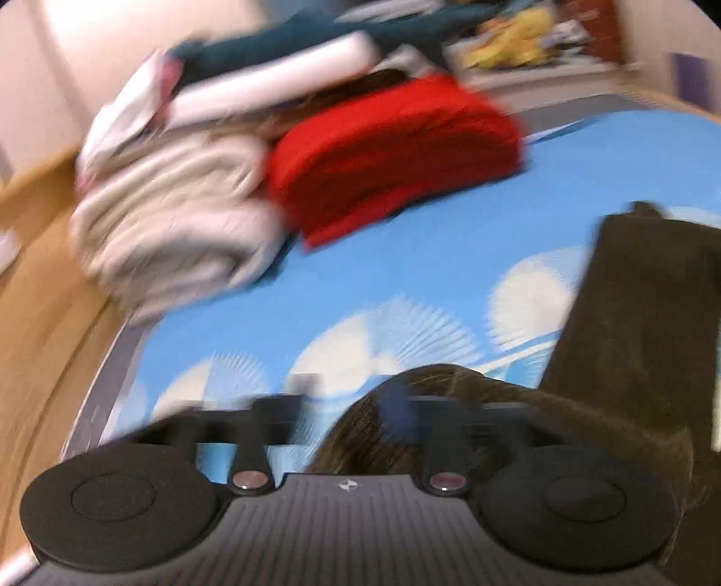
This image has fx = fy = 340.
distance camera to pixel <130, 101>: 23.2 in
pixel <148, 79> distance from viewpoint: 22.7 in
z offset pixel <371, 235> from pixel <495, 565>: 24.7 in
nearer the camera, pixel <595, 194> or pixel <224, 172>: pixel <595, 194>
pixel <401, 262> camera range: 21.7 in
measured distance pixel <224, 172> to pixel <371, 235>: 14.1 in
